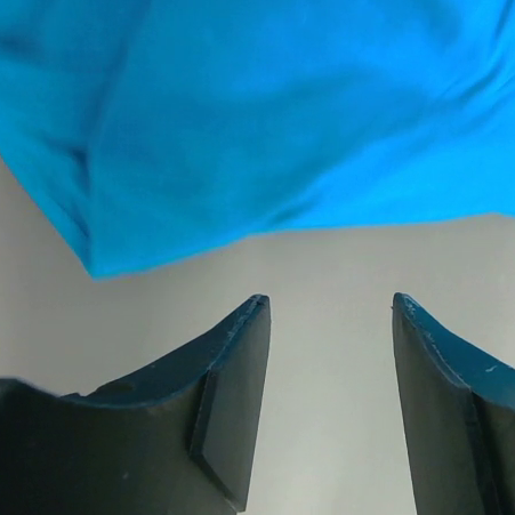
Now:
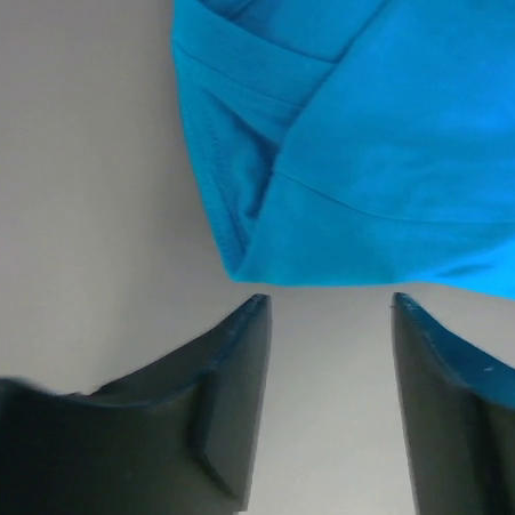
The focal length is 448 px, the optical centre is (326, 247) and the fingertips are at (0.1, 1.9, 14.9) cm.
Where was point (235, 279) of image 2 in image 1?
[95, 277]
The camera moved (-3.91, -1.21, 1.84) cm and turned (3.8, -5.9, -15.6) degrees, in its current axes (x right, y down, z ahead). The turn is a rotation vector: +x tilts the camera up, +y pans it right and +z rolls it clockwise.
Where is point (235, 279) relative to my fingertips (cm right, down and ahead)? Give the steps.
Match in image 1: (95, 277)
Lens distortion: small
Without the rotation = (95, 277) rotated by (-3.8, 5.9, 15.6) degrees = (146, 250)
Parallax in x = 146 - 235 = -89 px
Pixels from centre = 146 - 326 = -180 px
Depth = (focal length * move right - pixels from centre * move ahead) / parallax = (448 * (-3.91) - (-180) * 1.84) / (-89) = (-1751.68 - (-331.2)) / (-89) = -1420.48 / (-89) = 16.0 cm
Right of the camera = (x - centre x) * depth / focal length = (235 - 326) * 16.0 / 448 = -3.2 cm
Down from the camera = (y - centre y) * depth / focal length = (279 - 247) * 16.0 / 448 = 1.1 cm
Offset = (right, down, depth) - fingertips = (-3.2, 1.1, 16.0) - (0.1, 1.9, 14.9) = (-3.3, -0.8, 1.1) cm
Between the fingers? maybe
